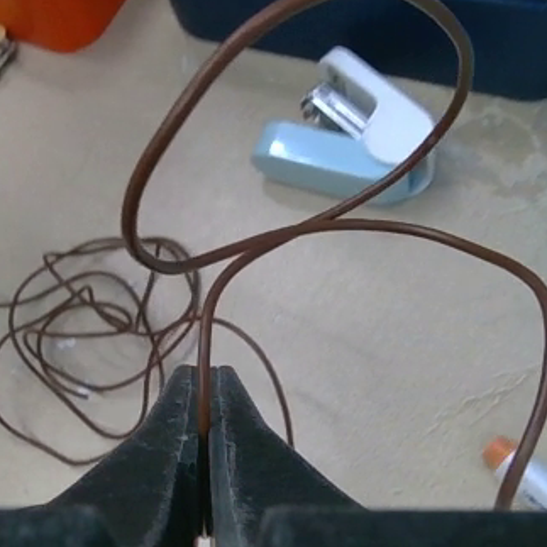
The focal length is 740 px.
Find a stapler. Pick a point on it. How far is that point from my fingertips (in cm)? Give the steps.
Where the fingertips would meet: at (203, 380), depth ≈ 15.0 cm
Stapler: at (334, 156), depth ≈ 27.6 cm
Ahead = object depth - fingertip depth = 27.6 - 15.0 = 12.6 cm
Right of the fingertips ≈ 4.8 cm
Down from the fingertips ≈ -7.1 cm
Straight-line distance = √(ahead² + right² + down²) = √(12.6² + 4.8² + (-7.1)²) = 15.2 cm
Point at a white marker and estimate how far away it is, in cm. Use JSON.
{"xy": [544, 491], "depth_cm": 22.8}
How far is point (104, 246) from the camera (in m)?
0.32
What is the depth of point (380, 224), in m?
0.28
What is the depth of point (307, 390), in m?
0.27
